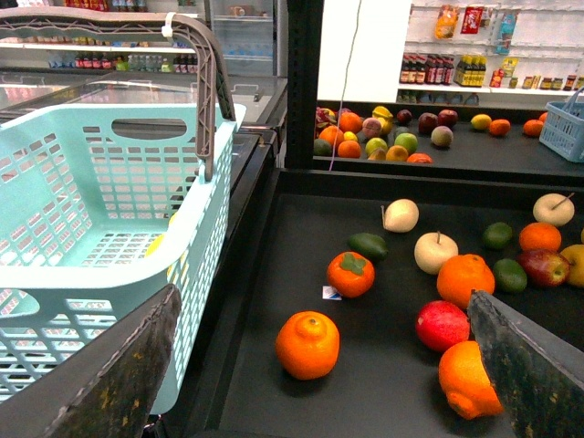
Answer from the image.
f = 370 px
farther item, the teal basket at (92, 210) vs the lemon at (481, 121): the lemon
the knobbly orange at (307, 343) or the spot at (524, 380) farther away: the knobbly orange at (307, 343)
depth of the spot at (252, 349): 56.5 cm
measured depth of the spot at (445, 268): 65.8 cm
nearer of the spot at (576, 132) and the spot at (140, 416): the spot at (140, 416)
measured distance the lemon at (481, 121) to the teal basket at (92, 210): 157.7 cm
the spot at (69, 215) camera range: 50.7 cm
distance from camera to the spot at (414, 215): 84.6 cm
